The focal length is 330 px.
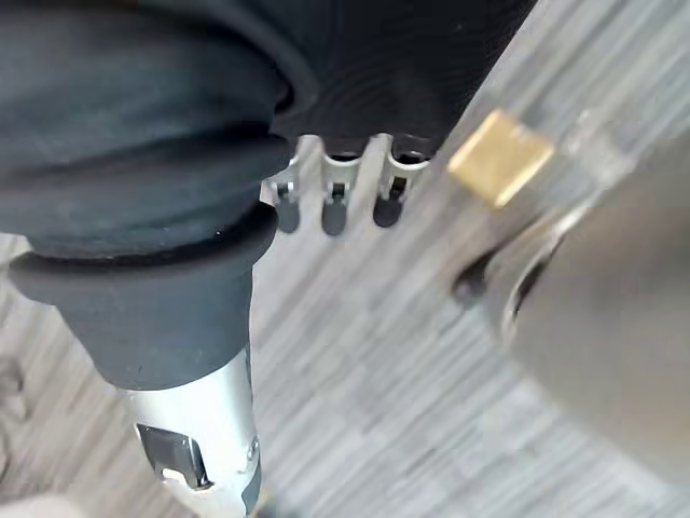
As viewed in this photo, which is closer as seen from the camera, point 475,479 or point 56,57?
point 56,57

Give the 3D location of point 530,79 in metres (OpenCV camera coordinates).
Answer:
(0.321, -0.317, 0.534)

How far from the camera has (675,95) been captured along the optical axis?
472 millimetres

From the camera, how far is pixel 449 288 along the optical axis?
58.6 centimetres

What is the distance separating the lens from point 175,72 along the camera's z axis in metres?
0.034

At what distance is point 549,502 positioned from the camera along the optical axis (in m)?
0.566

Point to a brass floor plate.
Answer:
(499,158)

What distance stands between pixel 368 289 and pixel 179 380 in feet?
1.891

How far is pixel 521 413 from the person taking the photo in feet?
1.866

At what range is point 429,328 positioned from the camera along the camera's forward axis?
0.602m

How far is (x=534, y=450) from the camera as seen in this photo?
567mm

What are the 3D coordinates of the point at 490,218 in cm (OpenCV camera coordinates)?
(26.3, -9.1, 55.6)

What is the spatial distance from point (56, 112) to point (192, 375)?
4.8 cm

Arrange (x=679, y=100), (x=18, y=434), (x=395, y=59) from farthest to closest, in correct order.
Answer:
(x=18, y=434)
(x=679, y=100)
(x=395, y=59)

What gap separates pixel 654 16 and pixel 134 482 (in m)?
1.489

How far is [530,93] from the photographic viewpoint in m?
0.534

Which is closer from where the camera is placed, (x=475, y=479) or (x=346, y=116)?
(x=346, y=116)

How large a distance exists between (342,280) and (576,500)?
55.8 cm
